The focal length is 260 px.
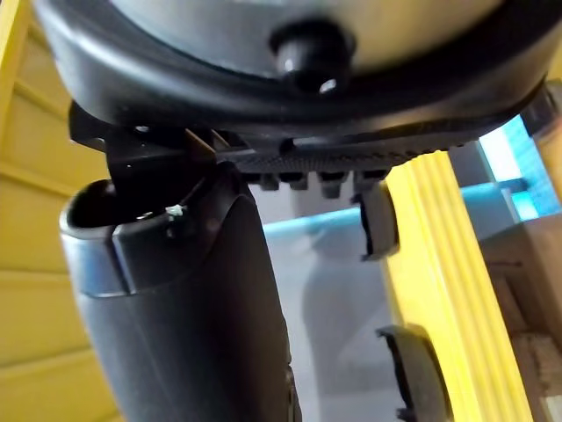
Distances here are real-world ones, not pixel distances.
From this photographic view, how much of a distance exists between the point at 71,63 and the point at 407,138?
0.251ft

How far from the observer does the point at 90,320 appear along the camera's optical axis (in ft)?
0.177

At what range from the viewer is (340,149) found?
0.235ft

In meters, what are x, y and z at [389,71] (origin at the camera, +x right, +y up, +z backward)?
(0.020, 0.029, -0.053)

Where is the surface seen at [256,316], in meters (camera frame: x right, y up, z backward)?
(-0.008, -0.027, -0.069)

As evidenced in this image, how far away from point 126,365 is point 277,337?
3.9cm

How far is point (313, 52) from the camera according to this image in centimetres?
4.6

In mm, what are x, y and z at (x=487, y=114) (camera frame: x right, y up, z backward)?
(46, 23, -61)

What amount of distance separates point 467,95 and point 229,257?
61 mm

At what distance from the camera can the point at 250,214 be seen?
72 mm

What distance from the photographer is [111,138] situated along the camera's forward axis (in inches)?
2.62

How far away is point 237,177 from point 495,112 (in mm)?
63

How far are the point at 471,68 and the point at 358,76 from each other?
0.071 feet

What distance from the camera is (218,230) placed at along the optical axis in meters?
0.058

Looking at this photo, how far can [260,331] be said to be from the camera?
0.230ft

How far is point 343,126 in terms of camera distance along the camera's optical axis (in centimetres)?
5.6

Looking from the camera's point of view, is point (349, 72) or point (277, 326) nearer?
point (349, 72)

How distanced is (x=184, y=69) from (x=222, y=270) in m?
0.041

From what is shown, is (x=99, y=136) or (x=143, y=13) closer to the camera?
(x=143, y=13)

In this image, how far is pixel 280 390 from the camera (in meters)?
0.078
